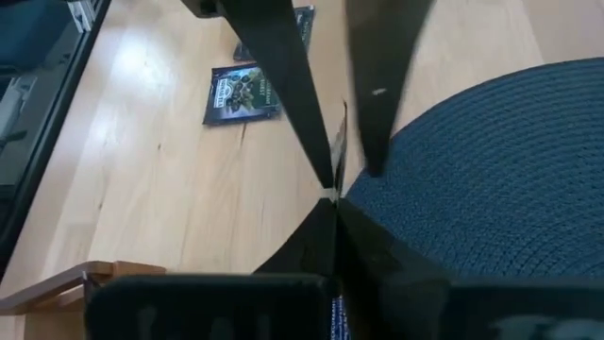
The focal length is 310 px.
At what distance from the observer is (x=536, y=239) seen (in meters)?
0.184

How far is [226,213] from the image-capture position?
0.245m

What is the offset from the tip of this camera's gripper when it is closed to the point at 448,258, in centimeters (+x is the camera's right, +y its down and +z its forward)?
(8.2, 3.7, 8.3)

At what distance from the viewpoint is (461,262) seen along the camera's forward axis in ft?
0.622

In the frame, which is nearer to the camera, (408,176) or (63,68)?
(408,176)

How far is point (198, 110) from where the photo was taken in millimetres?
299

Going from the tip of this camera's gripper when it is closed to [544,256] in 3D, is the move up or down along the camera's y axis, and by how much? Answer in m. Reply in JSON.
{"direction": "down", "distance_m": 0.033}

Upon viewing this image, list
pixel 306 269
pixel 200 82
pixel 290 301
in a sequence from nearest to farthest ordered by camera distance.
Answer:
pixel 290 301
pixel 306 269
pixel 200 82

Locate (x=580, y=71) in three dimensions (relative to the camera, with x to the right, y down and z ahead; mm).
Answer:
(200, -71, 218)

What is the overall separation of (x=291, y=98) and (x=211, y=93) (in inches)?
9.09

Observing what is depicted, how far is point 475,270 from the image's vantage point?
0.611 ft

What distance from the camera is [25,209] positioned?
307mm

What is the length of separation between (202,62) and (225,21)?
0.194ft

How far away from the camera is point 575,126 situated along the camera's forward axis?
204 millimetres

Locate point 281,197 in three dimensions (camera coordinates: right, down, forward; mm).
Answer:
(-16, 22, 239)

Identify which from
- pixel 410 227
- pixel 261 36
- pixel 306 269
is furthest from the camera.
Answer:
pixel 410 227

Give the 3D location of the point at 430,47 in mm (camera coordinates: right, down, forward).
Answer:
(110, -104, 260)

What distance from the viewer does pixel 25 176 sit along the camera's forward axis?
0.322 metres

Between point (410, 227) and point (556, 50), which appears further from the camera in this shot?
point (556, 50)

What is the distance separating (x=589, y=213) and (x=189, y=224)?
27.4cm

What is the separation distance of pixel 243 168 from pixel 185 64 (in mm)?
154

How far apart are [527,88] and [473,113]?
0.140 ft

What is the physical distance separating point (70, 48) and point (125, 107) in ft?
0.528

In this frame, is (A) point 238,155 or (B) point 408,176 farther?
(A) point 238,155

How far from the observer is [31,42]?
42.8cm

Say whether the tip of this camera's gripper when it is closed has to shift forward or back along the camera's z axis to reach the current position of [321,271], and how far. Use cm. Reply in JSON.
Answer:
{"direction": "back", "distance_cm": 4.8}

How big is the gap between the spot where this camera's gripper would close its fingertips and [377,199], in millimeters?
118
